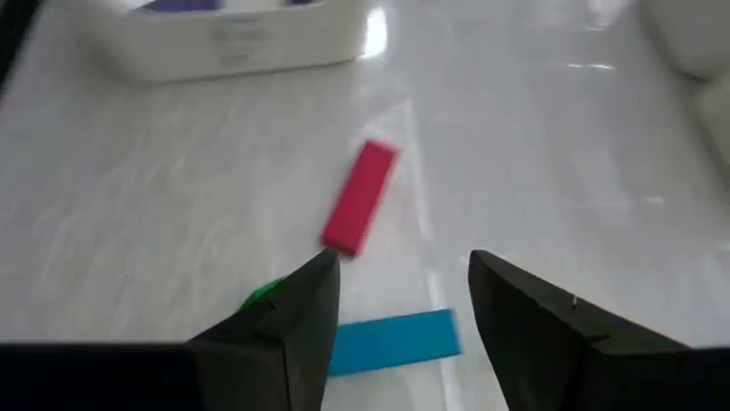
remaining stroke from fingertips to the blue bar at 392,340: 6.3 cm
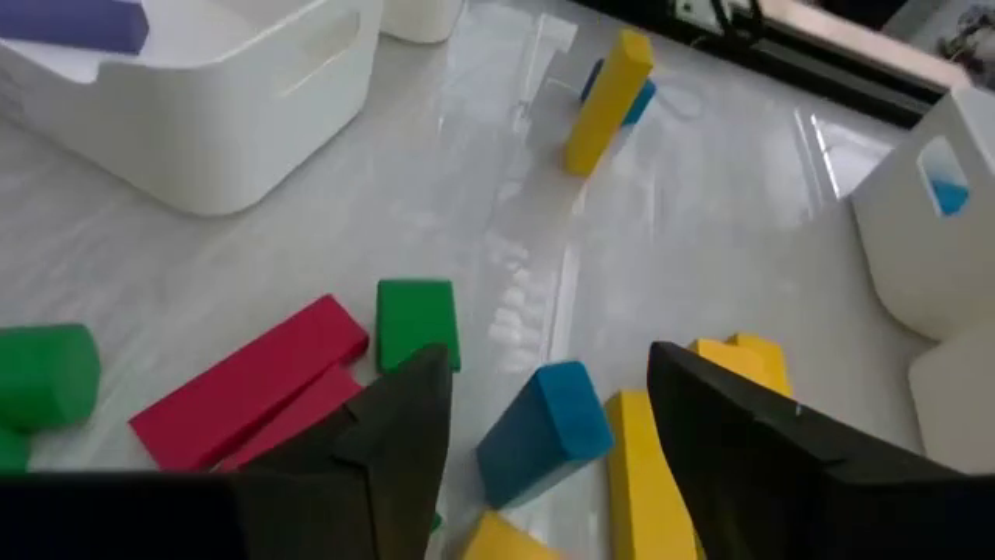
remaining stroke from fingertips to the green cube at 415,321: 7.8 cm
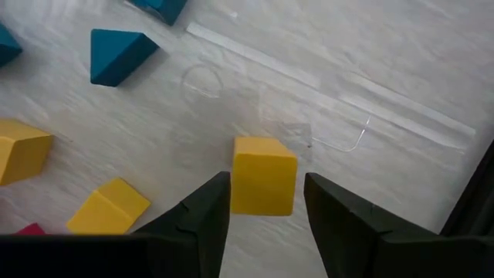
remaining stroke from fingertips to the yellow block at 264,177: 1.2 cm
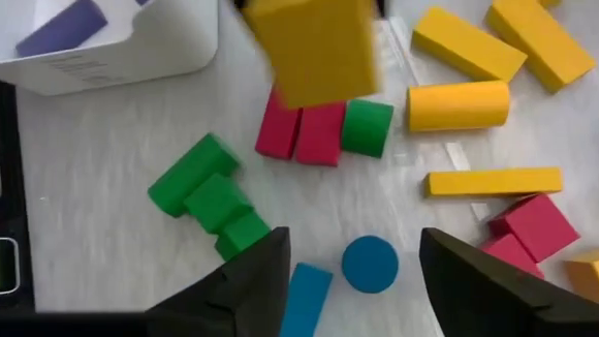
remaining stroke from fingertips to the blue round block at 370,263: 5.1 cm
